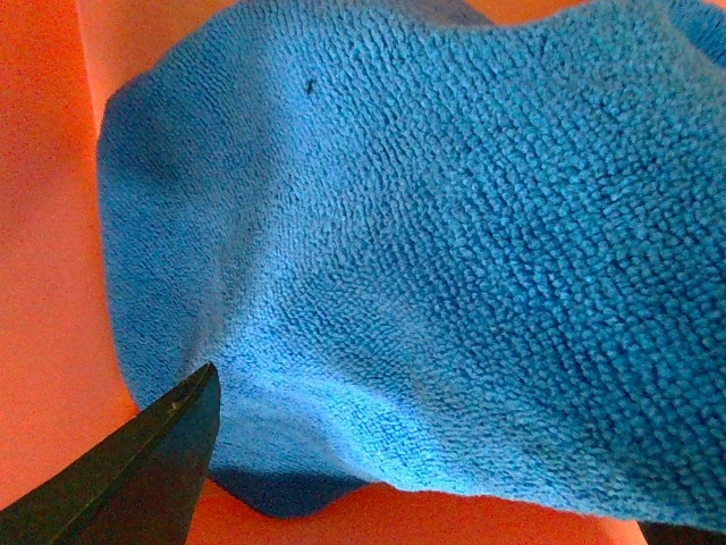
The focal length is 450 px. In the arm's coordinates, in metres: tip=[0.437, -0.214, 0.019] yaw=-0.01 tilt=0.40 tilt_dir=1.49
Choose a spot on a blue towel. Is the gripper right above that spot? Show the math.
Blue towel: pixel (454, 250)
Going straight down, the gripper lands at: (398, 379)
Error right in the picture ≈ 0.006 m
Error up in the picture ≈ 0.031 m
Picture right, in the arm's axes = (cos(yaw), sin(yaw)) = (cos(-0.01), sin(-0.01)) = (1.000, -0.010)
Picture up, in the arm's axes = (-sin(yaw), cos(yaw)) = (0.010, 1.000)
Move = error right × picture right + error up × picture up = 0.006 × (1.000, -0.010) + 0.031 × (0.010, 1.000) = (0.006, 0.031) m
Target = tip + move = (0.437, -0.214) + (0.006, 0.031) = (0.443, -0.183) m
Length of the move = √(0.006² + 0.031²) = 0.032 m
Lined up (within 0.02 m)? 0.032 ≥ 0.02, so no
